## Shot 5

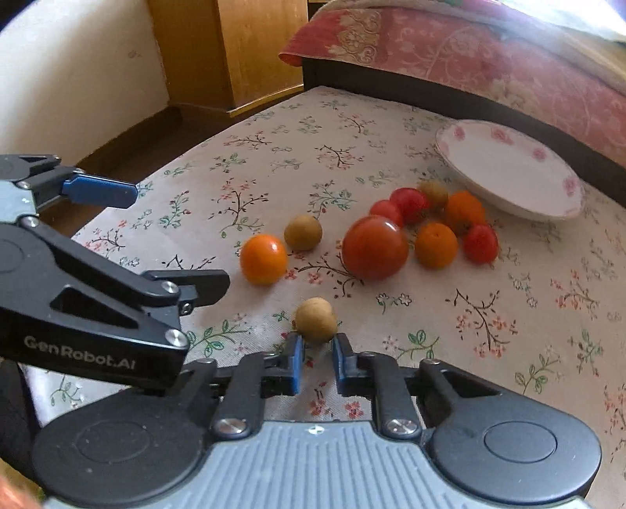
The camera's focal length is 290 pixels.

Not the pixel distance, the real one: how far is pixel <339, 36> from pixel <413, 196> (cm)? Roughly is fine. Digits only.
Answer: 37
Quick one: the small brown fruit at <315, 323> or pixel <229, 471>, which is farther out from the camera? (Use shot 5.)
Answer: small brown fruit at <315, 323>
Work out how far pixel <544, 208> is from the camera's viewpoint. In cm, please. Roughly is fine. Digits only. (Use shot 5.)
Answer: 22
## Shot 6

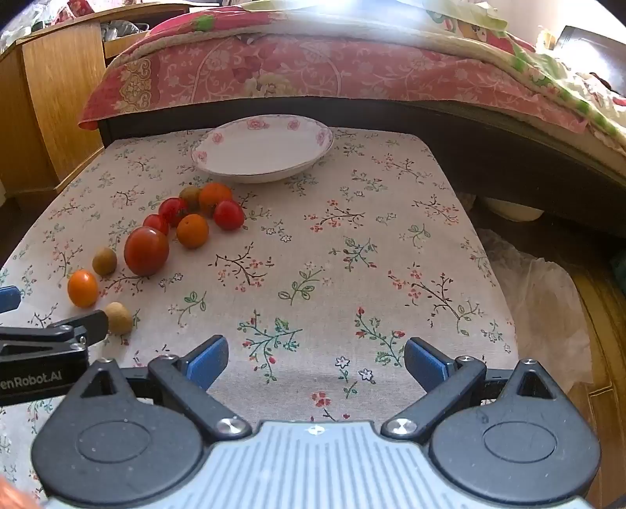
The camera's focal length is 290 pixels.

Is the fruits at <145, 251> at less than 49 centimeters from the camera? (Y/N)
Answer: Y
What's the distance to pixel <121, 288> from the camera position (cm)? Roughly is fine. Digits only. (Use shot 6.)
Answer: 22
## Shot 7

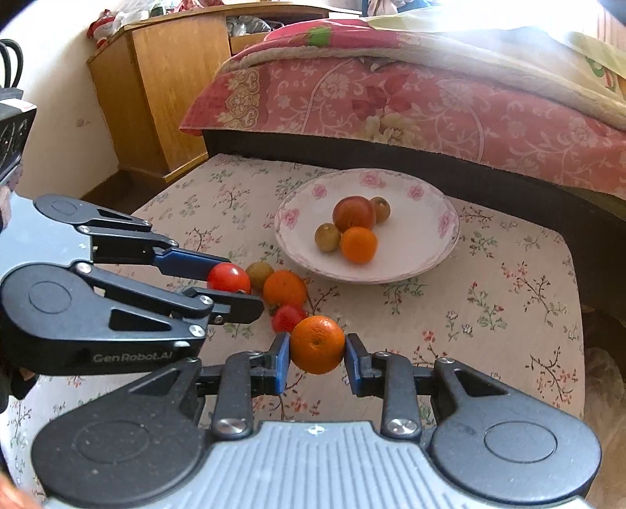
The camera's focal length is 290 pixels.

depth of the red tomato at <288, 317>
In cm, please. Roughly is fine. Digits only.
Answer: 21
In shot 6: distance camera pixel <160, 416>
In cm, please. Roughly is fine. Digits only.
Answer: 5
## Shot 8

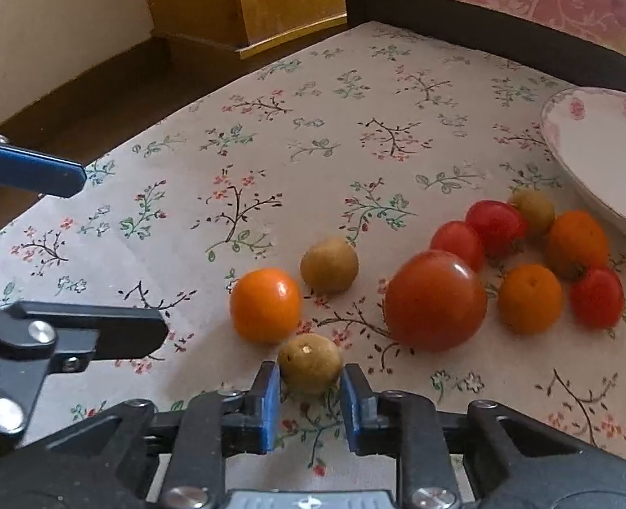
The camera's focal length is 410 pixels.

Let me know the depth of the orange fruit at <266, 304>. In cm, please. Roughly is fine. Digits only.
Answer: 17
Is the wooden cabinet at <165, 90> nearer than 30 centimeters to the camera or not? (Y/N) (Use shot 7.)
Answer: N
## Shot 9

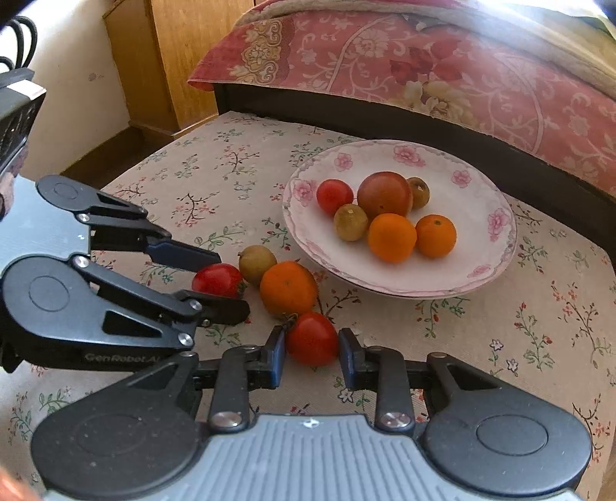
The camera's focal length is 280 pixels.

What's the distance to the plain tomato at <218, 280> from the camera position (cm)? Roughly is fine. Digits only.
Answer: 17
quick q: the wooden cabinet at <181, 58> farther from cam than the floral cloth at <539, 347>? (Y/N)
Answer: Y
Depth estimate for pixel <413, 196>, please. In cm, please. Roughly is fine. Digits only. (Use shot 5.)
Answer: 21
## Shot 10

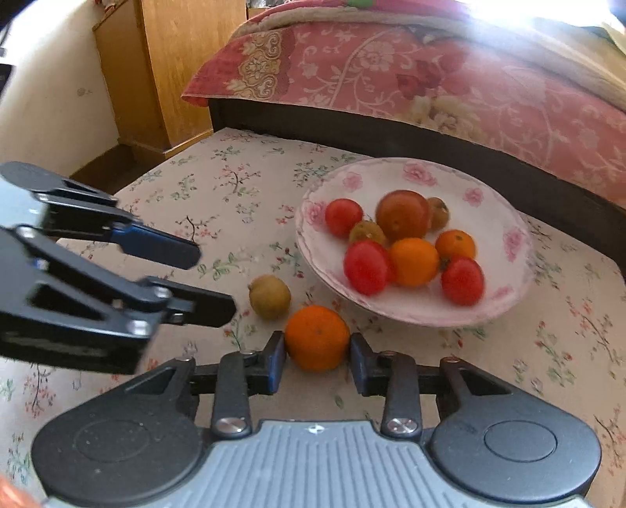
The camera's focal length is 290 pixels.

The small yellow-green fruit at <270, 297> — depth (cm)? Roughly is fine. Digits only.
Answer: 17
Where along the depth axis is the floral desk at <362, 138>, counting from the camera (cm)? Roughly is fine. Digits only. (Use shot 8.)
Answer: 29
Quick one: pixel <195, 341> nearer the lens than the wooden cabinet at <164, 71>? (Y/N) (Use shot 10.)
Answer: Y
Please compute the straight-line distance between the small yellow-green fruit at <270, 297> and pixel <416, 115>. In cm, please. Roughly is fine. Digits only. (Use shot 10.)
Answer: 24
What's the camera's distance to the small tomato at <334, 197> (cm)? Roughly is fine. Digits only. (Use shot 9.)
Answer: 21
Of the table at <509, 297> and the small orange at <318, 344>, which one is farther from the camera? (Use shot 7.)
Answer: table
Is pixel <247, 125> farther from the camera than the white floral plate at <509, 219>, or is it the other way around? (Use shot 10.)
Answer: pixel <247, 125>
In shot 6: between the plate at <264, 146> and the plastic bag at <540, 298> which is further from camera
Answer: plastic bag
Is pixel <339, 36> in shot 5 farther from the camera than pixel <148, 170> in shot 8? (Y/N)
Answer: Y
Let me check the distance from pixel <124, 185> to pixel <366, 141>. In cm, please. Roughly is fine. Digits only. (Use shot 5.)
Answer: 26
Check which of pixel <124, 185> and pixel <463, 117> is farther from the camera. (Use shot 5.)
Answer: pixel <463, 117>
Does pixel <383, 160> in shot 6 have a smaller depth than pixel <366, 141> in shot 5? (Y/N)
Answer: N
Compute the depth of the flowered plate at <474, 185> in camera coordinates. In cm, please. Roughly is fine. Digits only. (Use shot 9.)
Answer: 22
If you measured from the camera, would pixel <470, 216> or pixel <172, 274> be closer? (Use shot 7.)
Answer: pixel <172, 274>
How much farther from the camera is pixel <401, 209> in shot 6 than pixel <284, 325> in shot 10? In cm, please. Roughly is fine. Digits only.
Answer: 11
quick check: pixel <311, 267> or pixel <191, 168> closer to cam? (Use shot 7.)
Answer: pixel <311, 267>
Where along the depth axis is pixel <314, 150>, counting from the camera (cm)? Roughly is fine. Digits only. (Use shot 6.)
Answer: 35
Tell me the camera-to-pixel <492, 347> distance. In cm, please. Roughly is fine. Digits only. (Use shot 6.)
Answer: 19
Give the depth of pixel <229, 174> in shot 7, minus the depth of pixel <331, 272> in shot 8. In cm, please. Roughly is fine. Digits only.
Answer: 24
